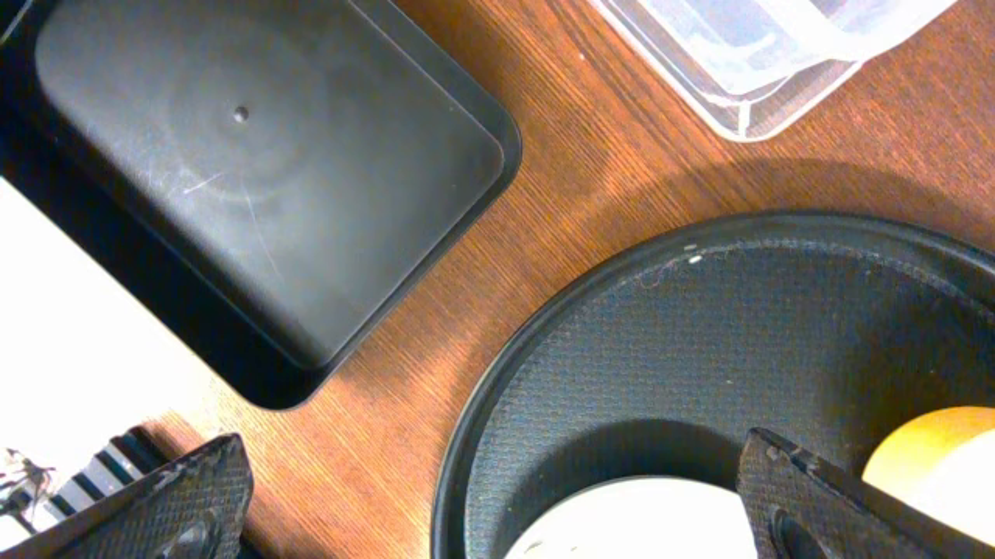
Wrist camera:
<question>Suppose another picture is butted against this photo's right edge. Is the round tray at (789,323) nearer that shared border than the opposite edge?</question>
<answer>yes</answer>
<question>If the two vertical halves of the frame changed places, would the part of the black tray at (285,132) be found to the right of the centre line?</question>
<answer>yes</answer>
